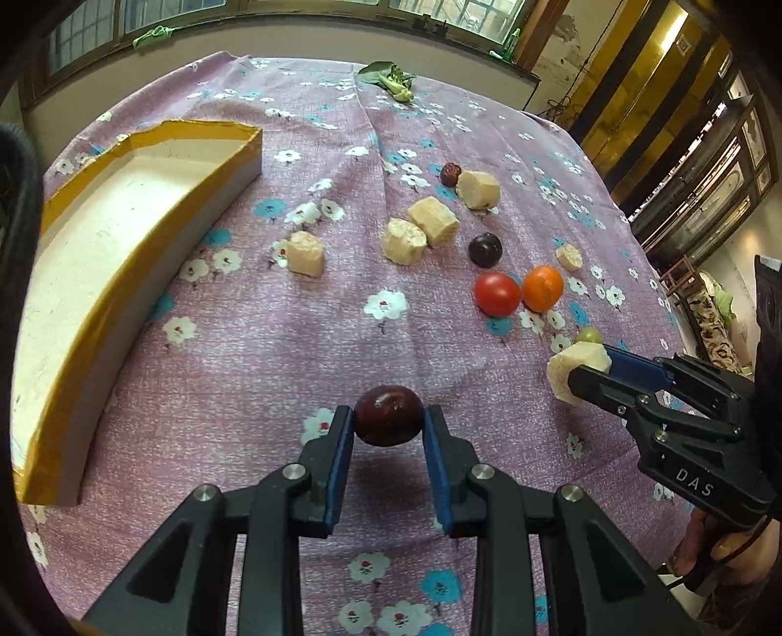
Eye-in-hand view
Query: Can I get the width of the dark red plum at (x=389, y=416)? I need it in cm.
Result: About 2.7 centimeters.
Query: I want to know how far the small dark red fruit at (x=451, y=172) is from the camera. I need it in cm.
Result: I'd say 25.4 centimeters.
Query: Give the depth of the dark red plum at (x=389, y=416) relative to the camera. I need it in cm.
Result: About 10.9 centimeters from the camera.
